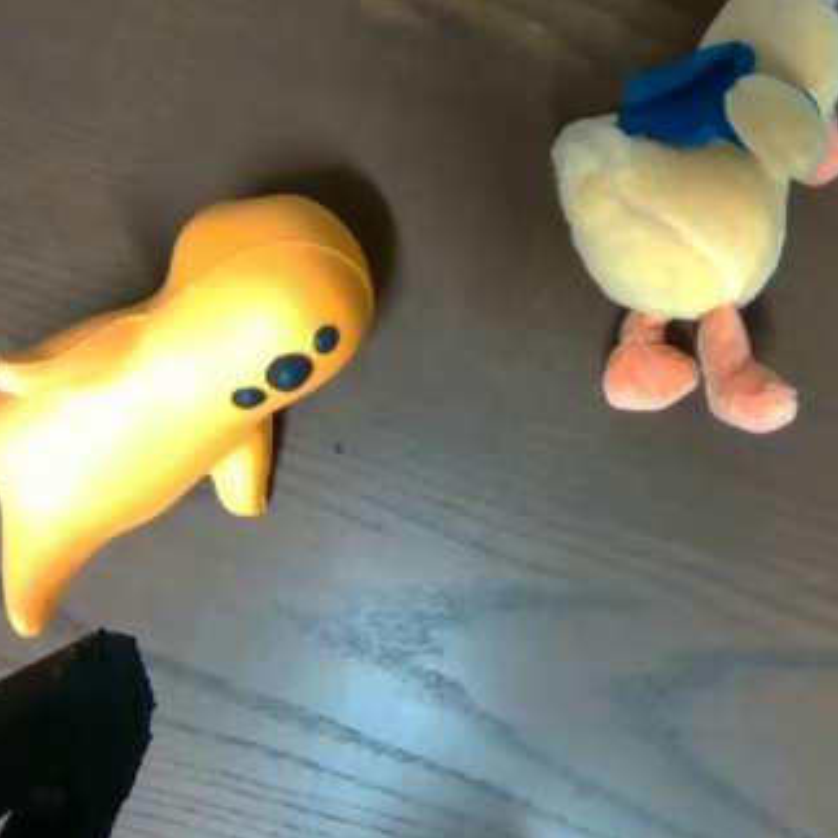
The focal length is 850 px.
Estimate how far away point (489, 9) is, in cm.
30.1
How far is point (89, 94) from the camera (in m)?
0.300
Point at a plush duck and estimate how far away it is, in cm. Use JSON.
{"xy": [678, 169], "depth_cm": 24.2}
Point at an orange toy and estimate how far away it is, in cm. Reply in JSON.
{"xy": [125, 411], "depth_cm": 23.9}
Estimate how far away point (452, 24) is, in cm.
30.1
